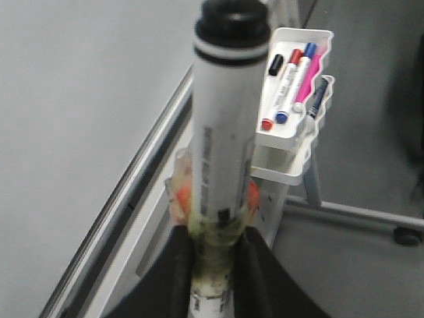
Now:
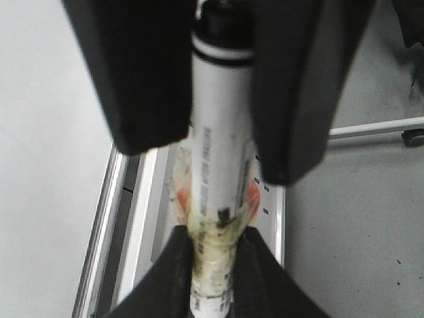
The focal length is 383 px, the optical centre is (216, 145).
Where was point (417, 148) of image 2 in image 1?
[405, 247]
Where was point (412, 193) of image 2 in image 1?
[388, 290]
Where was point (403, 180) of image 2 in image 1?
[383, 274]
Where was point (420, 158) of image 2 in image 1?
[405, 258]
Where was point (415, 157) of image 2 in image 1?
[400, 255]
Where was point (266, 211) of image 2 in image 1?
hidden
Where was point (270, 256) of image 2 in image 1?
on the gripper
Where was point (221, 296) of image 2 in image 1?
moved
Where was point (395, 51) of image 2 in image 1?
[409, 149]
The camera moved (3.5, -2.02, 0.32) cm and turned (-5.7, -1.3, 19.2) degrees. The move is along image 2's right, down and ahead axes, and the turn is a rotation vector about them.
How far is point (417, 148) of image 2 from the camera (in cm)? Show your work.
In image 1: (405, 247)
Lens distortion: small
With the camera's turn undone = (405, 247) rotated by (5.7, 1.3, -19.2) degrees = (430, 140)
Shift in x = 430 − 417 = 13 px
Pixels from centre = 430 − 216 = 214 px
Depth = (focal length × move right − pixels from centre × move ahead) ÷ shift = (383 × 3.5 − 214 × 0.32) ÷ 13 = (1340.5 − 68.48) ÷ 13 = 1272.02 ÷ 13 = 97.8 cm
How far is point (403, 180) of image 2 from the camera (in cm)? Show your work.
In image 1: (383, 274)
Lens distortion: small
With the camera's turn undone = (383, 274) rotated by (5.7, 1.3, -19.2) degrees = (416, 173)
Shift in x = 416 − 403 = 13 px
Pixels from centre = 416 − 216 = 200 px
Depth = (focal length × move right − pixels from centre × move ahead) ÷ shift = (383 × 3.5 − 200 × 0.32) ÷ 13 = (1340.5 − 64) ÷ 13 = 1276.5 ÷ 13 = 98.2 cm
